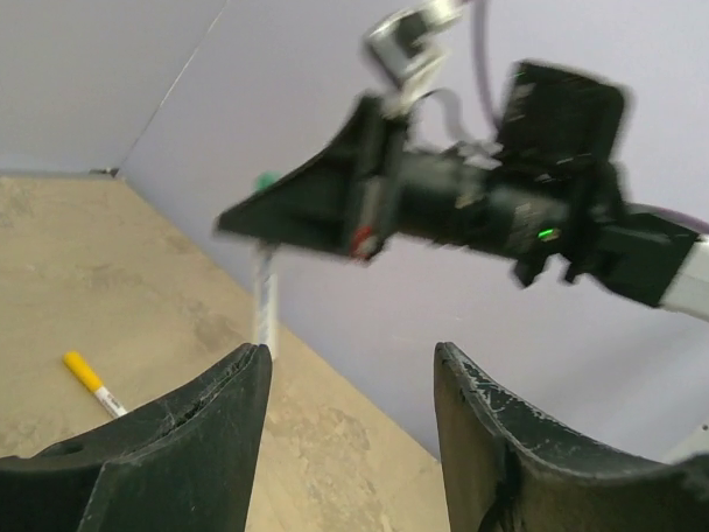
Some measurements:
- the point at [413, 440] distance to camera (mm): 741
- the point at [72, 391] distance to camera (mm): 421
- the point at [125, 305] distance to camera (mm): 556
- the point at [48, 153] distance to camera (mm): 687
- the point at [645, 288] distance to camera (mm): 311
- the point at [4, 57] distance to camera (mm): 542
